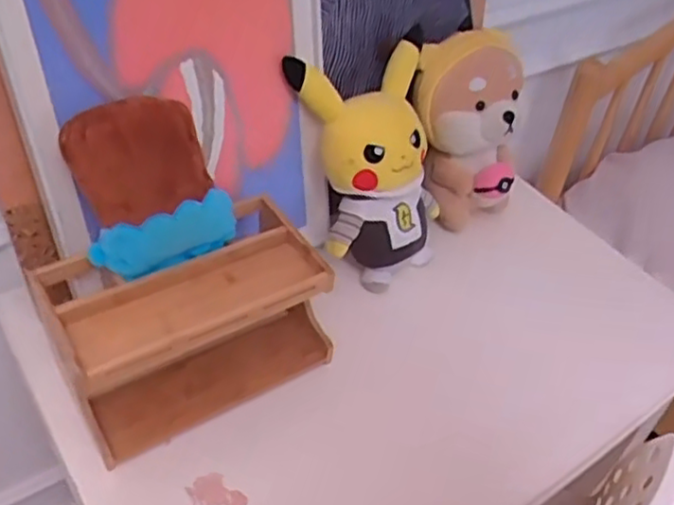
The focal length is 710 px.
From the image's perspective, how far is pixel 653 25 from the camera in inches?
56.39

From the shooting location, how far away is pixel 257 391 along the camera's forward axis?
0.936 m

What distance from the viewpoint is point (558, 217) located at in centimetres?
117.7

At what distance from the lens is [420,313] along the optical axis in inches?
43.86

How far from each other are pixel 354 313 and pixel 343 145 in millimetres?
247

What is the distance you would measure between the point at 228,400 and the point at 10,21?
511 millimetres

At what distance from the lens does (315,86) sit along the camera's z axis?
969 millimetres

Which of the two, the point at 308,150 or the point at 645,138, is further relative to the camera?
the point at 645,138

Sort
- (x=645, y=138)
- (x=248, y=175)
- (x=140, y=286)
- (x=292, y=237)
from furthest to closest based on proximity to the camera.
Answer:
(x=645, y=138) > (x=248, y=175) > (x=292, y=237) > (x=140, y=286)

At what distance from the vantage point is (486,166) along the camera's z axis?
1.104 m

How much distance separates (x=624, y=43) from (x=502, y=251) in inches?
23.87

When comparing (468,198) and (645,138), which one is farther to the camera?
(645,138)

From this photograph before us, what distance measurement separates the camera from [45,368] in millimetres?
923

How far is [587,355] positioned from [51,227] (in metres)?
0.840

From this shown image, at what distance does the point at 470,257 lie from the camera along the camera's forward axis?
1154 mm

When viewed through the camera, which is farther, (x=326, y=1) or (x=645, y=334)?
(x=645, y=334)

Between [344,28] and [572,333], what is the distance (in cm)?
60.6

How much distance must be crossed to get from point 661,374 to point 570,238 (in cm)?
25.1

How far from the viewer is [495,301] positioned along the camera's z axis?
46.15 inches

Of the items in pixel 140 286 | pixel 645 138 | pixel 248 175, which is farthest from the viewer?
pixel 645 138

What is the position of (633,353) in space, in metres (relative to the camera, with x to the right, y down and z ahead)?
(0.474, 0.161, 1.127)

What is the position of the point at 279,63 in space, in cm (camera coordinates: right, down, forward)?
(-7.6, -25.0, 93.7)

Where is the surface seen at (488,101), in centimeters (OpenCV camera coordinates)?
(22.9, -22.7, 106.2)
